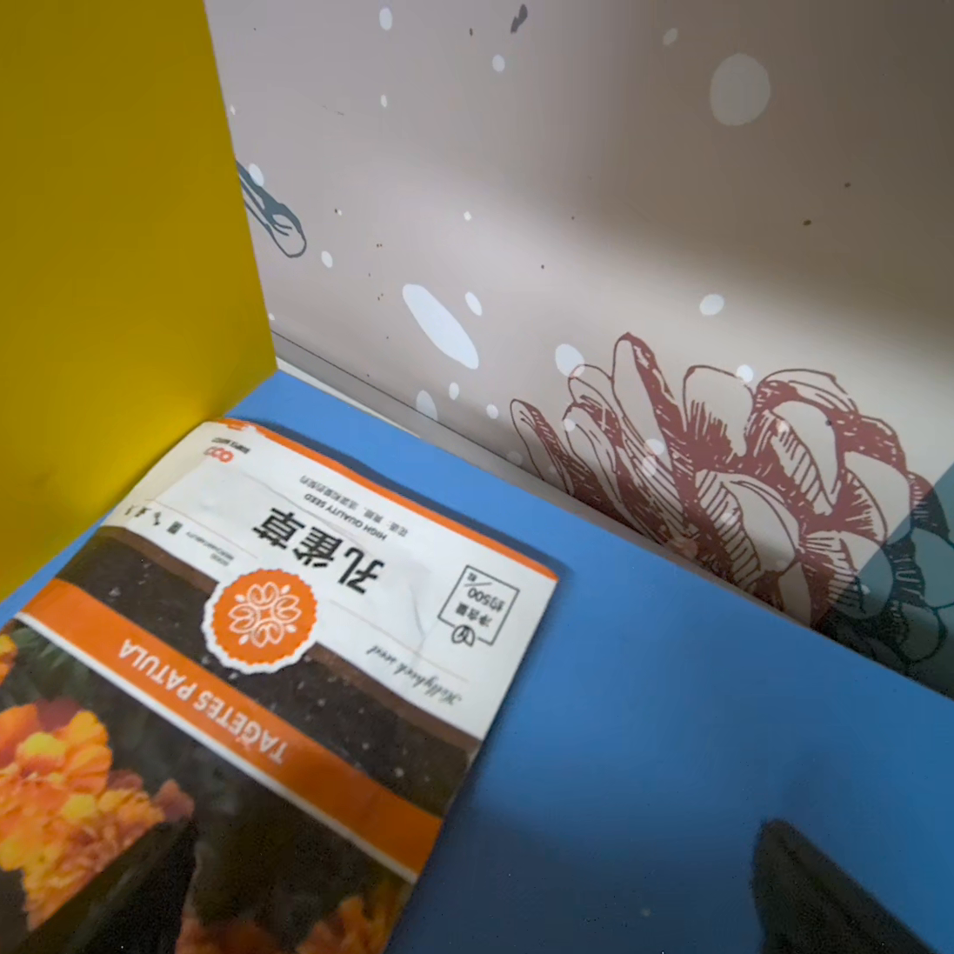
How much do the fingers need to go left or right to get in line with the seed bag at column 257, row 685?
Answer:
Laterally, the seed bag lies away from the gripper tips by 4.4 cm to the left.
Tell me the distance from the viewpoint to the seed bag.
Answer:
The seed bag appears at a camera distance of 12.4 cm.
